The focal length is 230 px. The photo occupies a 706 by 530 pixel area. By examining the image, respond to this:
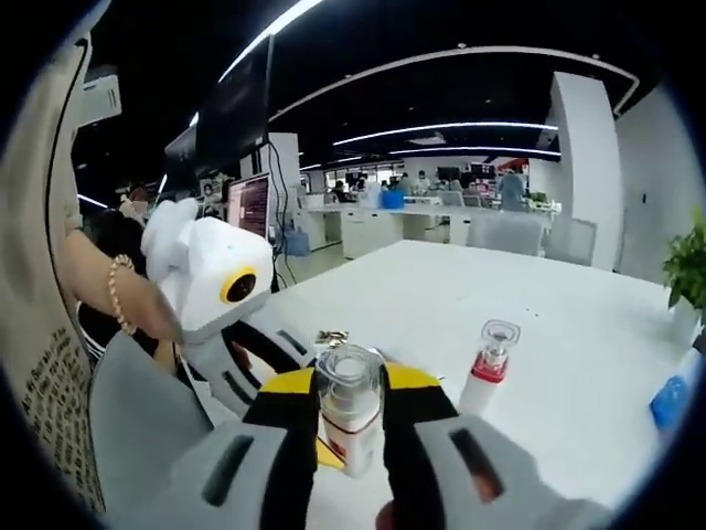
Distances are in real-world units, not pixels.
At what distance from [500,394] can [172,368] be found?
0.625m

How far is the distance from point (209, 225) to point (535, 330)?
23.20 inches

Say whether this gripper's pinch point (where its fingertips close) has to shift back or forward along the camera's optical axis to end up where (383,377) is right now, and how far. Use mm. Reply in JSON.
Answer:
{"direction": "back", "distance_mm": 27}

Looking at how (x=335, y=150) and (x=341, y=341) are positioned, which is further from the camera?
(x=335, y=150)

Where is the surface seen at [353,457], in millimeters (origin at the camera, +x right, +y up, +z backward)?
(2, -125, -112)

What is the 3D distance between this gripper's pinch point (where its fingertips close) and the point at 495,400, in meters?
0.285

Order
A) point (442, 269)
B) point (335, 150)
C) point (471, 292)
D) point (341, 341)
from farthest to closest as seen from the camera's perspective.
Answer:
point (335, 150) → point (442, 269) → point (471, 292) → point (341, 341)

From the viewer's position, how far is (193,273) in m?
0.100

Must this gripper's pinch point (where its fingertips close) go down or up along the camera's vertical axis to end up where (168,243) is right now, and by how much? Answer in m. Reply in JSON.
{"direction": "up", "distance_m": 0.067}

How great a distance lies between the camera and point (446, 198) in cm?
335.4

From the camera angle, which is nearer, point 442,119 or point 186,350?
point 186,350

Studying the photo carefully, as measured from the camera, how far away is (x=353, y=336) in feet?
1.552

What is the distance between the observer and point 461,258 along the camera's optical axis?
2.933ft

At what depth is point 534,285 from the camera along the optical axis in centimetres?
58.0

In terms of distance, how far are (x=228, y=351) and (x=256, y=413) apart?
0.089m

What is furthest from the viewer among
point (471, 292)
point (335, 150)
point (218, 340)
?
point (335, 150)

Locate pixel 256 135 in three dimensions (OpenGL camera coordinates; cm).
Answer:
(-22.6, 30.8, -45.9)

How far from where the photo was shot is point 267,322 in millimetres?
167

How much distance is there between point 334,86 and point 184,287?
3.725 meters

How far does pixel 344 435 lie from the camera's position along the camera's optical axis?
0.106 metres

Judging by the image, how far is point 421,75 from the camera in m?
2.290

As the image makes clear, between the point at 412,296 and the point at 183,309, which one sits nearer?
the point at 183,309

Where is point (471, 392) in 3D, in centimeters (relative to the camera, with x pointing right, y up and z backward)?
(12.1, -12.9, -18.5)

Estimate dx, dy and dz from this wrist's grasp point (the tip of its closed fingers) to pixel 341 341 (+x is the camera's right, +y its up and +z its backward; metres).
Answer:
(-0.031, -0.101, -0.326)

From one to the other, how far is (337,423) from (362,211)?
301.3 cm

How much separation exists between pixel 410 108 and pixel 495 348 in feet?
15.251

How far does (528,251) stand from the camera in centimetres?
93.0
